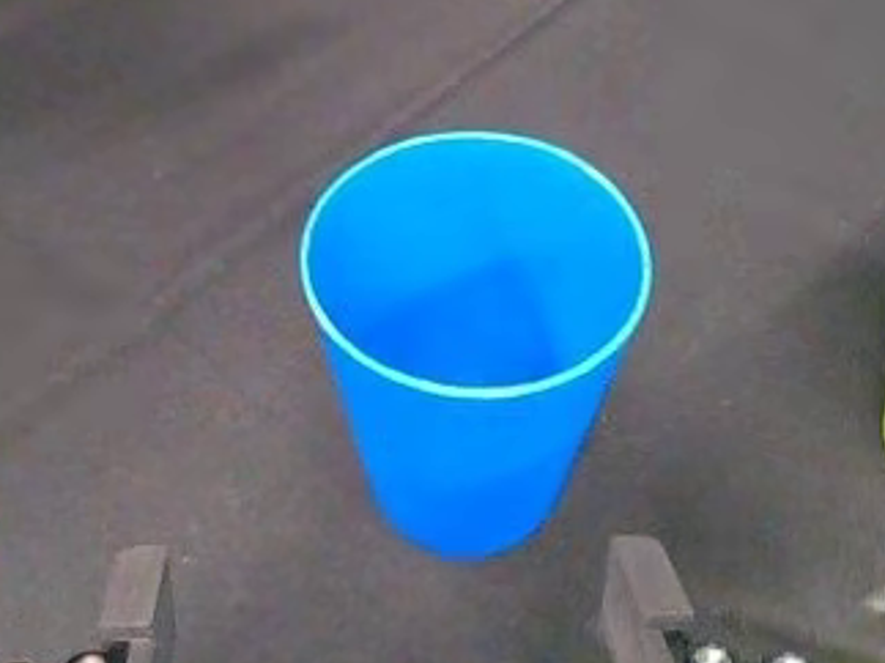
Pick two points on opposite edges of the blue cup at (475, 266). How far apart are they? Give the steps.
Real size ~ 8.5 cm
Edge pixels: (432, 135), (555, 504)
Size in pixels = sqrt((555 - 432)**2 + (504 - 135)**2) = 389 px
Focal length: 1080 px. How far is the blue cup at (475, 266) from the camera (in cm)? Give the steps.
Distance from the camera = focal length * real size / size in pixels = 1080 * 8.5 / 389 = 23.6 cm
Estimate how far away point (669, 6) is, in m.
0.373
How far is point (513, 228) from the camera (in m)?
0.232
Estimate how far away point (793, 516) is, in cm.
24.7
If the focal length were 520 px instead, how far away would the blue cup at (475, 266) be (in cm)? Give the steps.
Distance from the camera = focal length * real size / size in pixels = 520 * 8.5 / 389 = 11.4 cm
